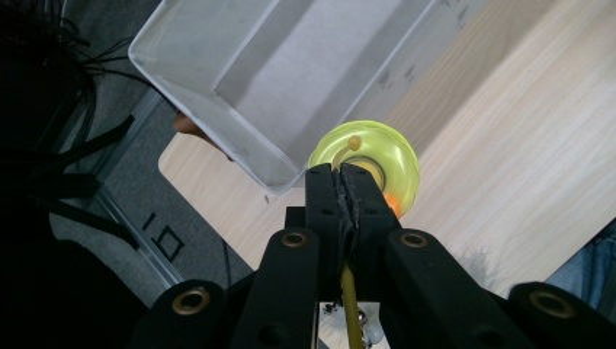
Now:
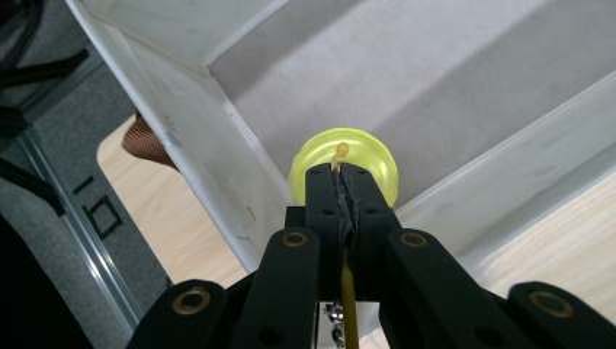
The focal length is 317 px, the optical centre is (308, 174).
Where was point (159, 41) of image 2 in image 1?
[181, 79]
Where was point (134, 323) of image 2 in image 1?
hidden
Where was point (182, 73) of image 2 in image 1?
[198, 94]
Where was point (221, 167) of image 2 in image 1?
[225, 132]
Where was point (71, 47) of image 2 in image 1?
[120, 116]
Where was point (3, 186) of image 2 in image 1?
[92, 236]
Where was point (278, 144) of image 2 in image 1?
[268, 126]
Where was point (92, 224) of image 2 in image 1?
[161, 251]
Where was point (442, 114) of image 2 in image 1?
[365, 77]
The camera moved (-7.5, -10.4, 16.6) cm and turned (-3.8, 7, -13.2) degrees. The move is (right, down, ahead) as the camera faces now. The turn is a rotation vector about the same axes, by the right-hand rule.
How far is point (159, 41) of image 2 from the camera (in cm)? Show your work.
Match in image 1: (181, 79)
Lens distortion: small
Corrected for the turn = (181, 79) rotated by (3.8, -7, 13.2) degrees = (160, 16)
Shift in y = 16 - 41 = -25 px
Pixels from centre = 16 - 174 = -158 px
Depth = (focal length * move down - pixels from centre * move ahead) / shift = (317 * (-10.4) - (-158) * 16.6) / (-25) = (-3296.8 - (-2622.8)) / (-25) = -674 / (-25) = 27.0 cm
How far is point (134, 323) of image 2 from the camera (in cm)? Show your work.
Match in image 1: hidden, so can't triangulate
Depth ~ 110.0 cm
